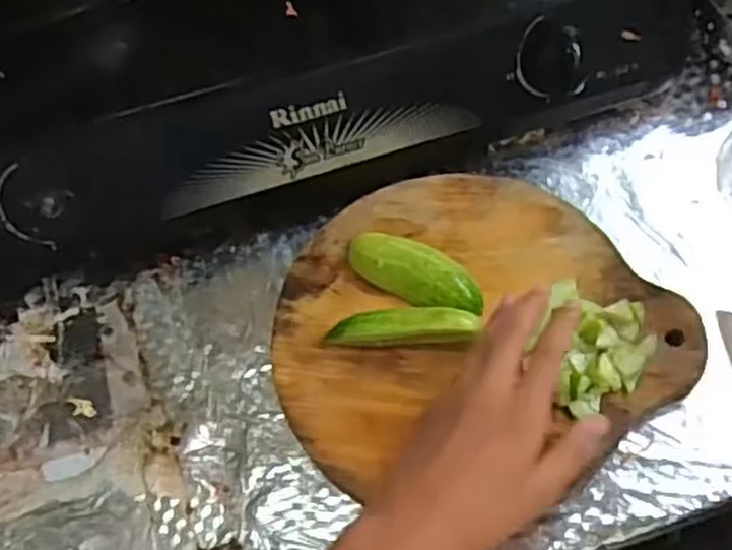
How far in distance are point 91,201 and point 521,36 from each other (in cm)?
31.2

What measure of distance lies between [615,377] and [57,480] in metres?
0.35

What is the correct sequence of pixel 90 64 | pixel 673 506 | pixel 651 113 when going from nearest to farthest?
pixel 673 506, pixel 90 64, pixel 651 113

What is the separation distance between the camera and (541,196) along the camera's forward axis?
1.783 ft

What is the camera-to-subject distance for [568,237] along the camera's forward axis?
0.52 meters

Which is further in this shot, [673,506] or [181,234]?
[181,234]

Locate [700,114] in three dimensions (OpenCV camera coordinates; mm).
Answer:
(264, -127, 599)

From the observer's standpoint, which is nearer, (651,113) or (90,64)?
(90,64)

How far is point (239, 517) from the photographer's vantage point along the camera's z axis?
46.3cm

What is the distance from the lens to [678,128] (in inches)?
23.35

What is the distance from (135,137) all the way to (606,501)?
0.39 m

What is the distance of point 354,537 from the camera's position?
0.38 meters

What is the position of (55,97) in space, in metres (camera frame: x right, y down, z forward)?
(-0.200, -0.114, 0.532)

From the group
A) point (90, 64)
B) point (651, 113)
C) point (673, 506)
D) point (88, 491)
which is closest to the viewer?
point (673, 506)

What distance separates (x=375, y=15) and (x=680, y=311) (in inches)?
11.17

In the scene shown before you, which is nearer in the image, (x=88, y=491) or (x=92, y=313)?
(x=88, y=491)

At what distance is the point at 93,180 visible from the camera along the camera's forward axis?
1.779 feet

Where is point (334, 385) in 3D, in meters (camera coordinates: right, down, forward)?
(-0.019, 0.070, 0.484)

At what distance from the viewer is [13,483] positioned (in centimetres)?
49.3

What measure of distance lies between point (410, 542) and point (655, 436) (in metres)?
0.19

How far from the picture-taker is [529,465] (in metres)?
0.39

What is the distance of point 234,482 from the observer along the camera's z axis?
476 mm

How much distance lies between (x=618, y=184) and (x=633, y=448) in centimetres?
20.7
